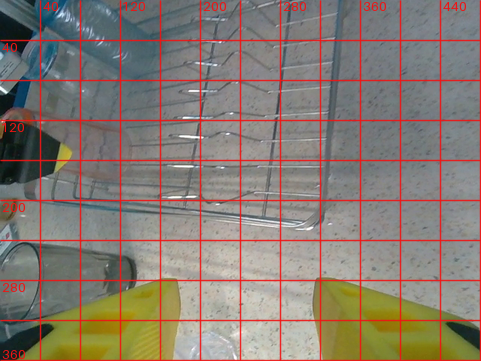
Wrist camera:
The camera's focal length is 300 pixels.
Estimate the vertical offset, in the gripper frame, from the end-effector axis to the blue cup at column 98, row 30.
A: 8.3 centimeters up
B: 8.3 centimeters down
A

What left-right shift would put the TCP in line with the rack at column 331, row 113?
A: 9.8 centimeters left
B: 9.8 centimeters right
B

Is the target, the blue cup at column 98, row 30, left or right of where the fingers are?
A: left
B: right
A

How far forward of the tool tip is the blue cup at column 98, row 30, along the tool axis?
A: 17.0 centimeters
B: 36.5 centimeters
B

